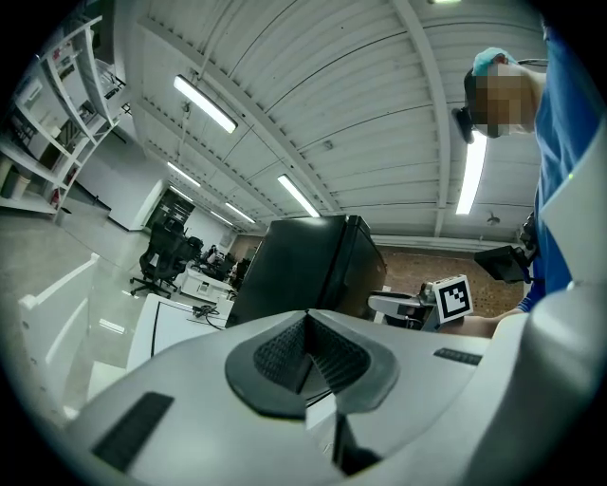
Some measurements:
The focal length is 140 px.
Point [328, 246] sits 1.1 feet from the camera.
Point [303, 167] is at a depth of 7.1 feet.
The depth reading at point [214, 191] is 13.7 feet.
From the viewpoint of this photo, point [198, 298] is 7.6 feet away.
